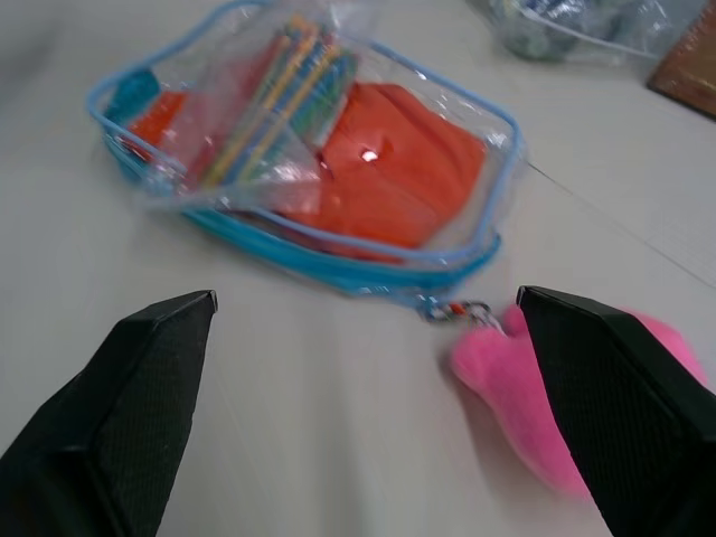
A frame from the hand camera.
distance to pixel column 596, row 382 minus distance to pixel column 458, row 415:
-13.9 cm
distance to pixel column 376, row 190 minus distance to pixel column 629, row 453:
20.0 cm
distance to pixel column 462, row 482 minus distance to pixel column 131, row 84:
-6.4 cm
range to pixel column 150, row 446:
6.7 cm
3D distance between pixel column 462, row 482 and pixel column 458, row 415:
3.1 cm
